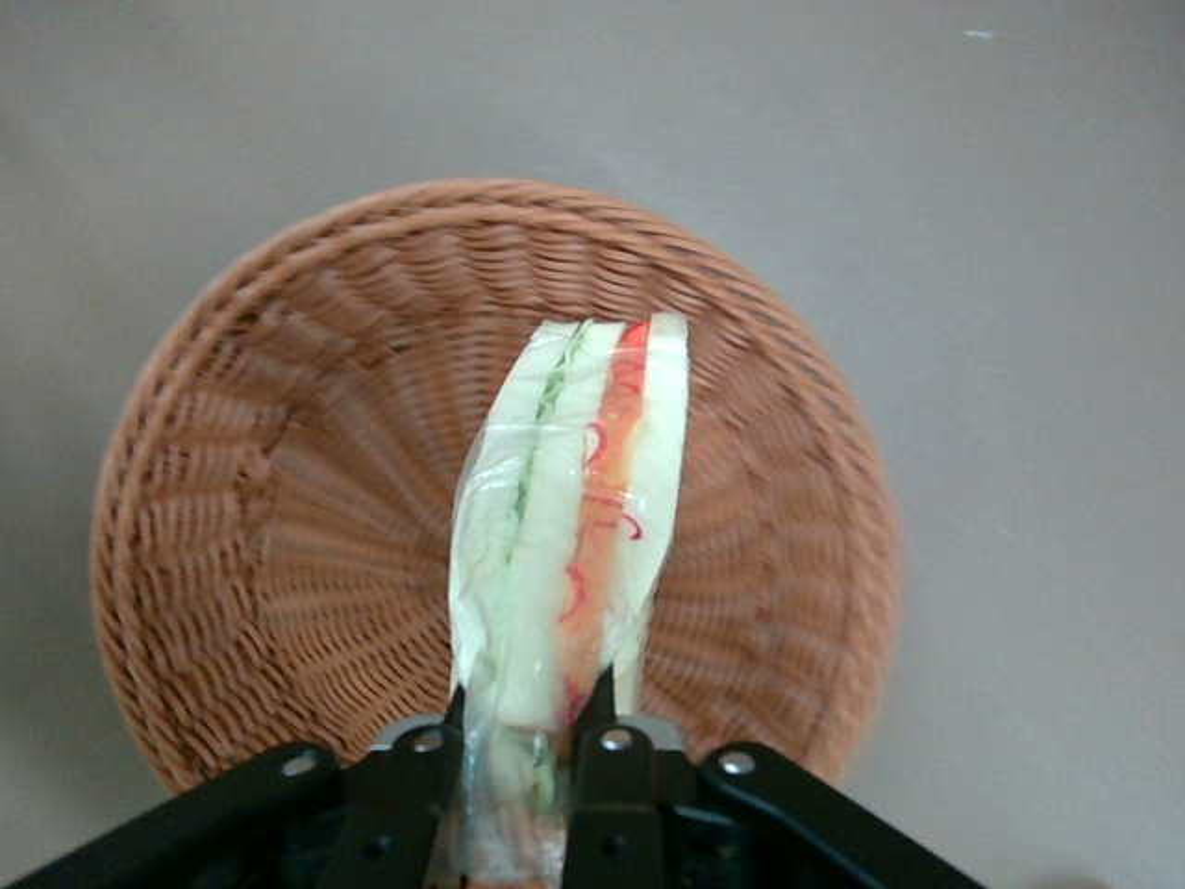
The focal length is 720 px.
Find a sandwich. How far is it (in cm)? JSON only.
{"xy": [565, 554], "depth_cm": 14.3}
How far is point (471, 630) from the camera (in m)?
0.139
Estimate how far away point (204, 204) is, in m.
0.298
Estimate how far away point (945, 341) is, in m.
0.299
